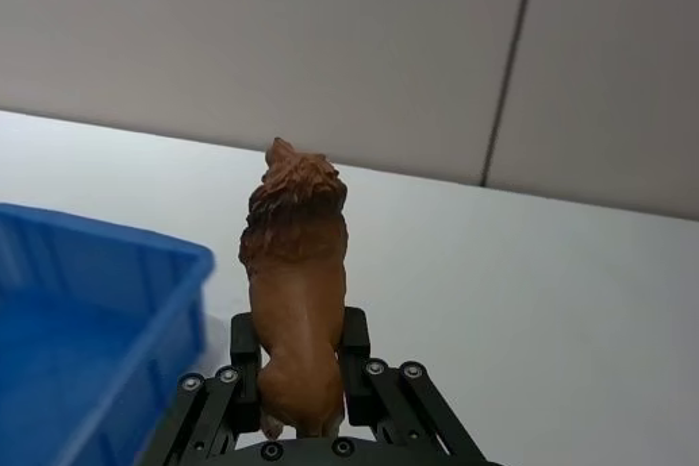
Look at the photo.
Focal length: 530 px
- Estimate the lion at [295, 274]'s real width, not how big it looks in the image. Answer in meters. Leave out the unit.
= 0.029
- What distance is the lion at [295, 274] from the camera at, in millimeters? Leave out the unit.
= 156
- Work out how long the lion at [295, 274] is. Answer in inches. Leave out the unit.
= 3.1
